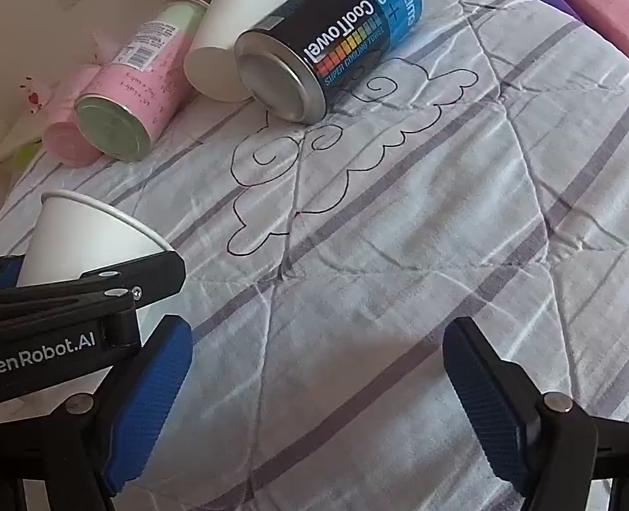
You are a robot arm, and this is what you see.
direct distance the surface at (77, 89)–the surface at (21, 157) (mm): 1164
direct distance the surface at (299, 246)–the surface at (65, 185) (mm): 237
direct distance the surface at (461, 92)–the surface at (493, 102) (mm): 19
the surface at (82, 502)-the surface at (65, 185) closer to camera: surface at (82, 502)
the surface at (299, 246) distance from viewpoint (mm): 173
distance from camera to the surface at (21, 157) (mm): 1082
